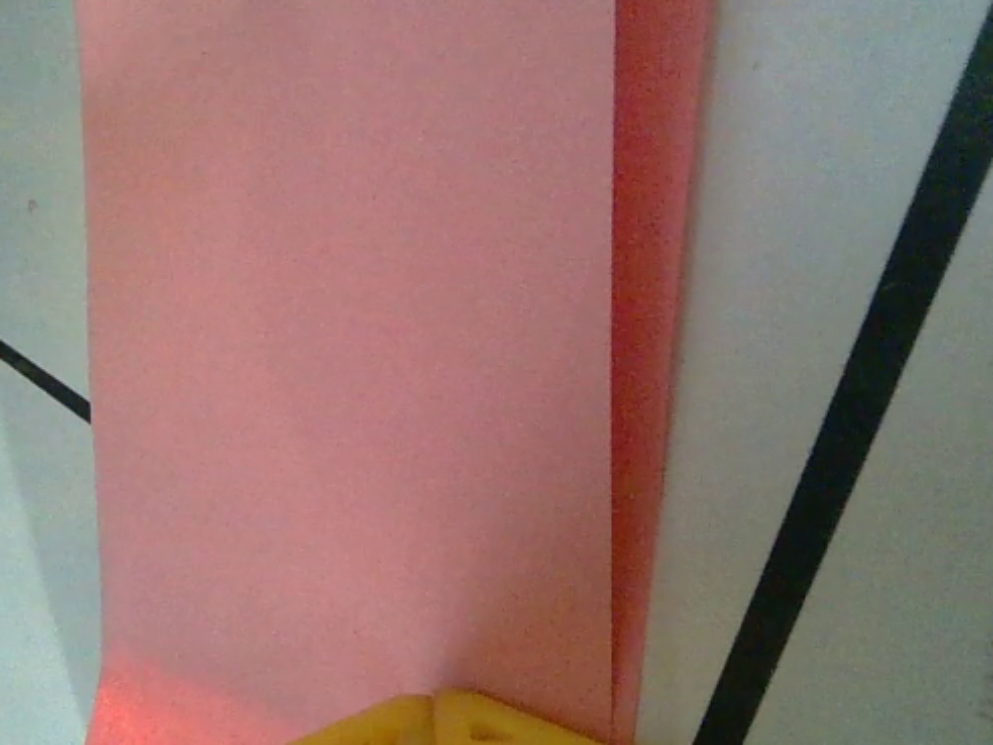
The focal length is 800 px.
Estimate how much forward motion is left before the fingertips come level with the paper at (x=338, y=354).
0.023 metres ahead.
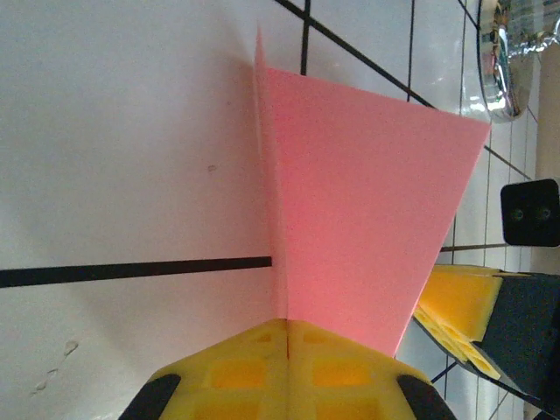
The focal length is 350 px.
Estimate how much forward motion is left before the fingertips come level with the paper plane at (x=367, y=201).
0.047 metres ahead.
